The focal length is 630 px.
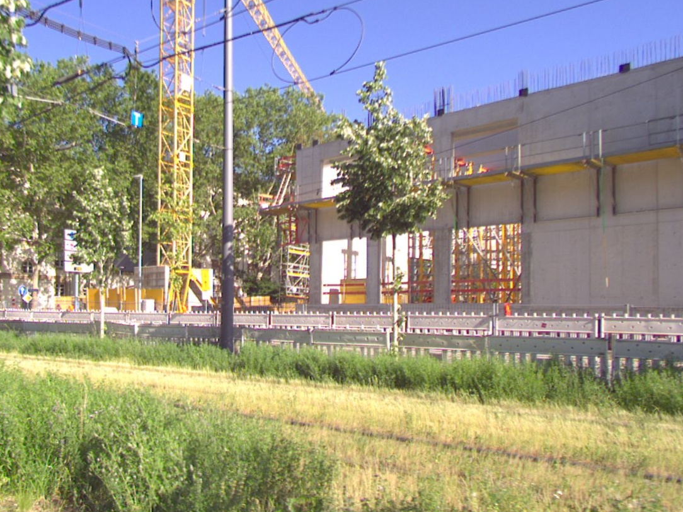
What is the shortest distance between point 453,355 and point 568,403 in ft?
11.6

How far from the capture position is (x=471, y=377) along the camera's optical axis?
446 inches

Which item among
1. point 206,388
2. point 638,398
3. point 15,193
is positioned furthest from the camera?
point 15,193

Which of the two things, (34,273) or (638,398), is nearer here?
(638,398)

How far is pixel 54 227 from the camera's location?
59.1m

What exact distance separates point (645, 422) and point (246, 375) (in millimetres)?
7264

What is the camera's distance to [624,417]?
9.66 meters

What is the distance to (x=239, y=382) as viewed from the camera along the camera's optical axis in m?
13.3

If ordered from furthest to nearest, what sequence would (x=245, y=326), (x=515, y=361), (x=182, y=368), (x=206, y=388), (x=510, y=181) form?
(x=510, y=181) → (x=245, y=326) → (x=182, y=368) → (x=515, y=361) → (x=206, y=388)

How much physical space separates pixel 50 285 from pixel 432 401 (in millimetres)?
56486

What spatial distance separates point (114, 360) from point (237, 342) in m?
3.37

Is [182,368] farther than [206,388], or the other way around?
[182,368]

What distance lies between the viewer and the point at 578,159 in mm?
27270

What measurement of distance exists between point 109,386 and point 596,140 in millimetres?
23976

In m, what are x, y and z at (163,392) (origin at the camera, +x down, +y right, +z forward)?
(2.34, -3.15, 10.70)

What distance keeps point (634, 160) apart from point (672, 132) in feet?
5.16

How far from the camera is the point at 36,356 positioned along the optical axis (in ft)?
57.3

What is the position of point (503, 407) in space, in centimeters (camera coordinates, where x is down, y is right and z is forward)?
(227, 241, 1012)

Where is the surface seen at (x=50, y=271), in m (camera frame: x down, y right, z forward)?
(1.40, -28.70, 58.50)

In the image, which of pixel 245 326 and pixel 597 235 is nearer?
pixel 245 326

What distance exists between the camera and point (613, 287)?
27893 mm

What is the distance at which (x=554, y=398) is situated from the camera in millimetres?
10870

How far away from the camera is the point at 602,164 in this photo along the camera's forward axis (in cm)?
2824
